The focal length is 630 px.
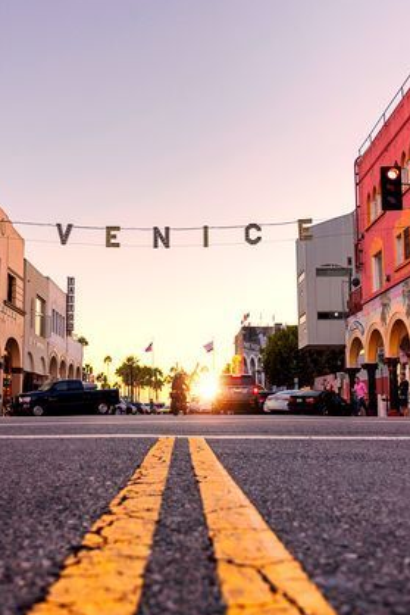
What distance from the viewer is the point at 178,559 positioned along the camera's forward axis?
168cm

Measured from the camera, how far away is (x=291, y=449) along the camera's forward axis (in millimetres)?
5211

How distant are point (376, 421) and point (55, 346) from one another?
39.6 m

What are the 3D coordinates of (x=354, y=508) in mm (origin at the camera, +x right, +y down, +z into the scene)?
(609, 819, 2572)

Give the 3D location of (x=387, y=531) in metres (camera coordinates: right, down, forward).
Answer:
(0.62, 0.76, 2.14)

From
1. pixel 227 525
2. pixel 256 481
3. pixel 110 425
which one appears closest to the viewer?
pixel 227 525

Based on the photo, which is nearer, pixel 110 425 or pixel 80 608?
pixel 80 608

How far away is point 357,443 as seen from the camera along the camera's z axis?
230 inches

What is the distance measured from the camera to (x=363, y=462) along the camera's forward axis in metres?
4.31

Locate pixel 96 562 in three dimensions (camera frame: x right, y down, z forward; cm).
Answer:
(-29, 67, 163)

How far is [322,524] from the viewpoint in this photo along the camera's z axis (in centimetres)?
223

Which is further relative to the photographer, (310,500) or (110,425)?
(110,425)

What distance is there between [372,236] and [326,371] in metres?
30.0

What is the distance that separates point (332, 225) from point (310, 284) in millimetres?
6611

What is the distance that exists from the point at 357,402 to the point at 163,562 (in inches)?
1178

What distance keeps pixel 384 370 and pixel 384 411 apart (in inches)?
85.8

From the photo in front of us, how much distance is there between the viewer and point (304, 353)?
60.9m

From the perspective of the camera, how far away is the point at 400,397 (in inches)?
1082

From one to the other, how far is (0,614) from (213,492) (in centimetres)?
165

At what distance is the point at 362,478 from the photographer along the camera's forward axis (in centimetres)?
349

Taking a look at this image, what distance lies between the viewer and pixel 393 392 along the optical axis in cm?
2892

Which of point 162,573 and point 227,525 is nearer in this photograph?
point 162,573

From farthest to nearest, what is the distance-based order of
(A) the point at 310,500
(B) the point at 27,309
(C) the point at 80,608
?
(B) the point at 27,309
(A) the point at 310,500
(C) the point at 80,608
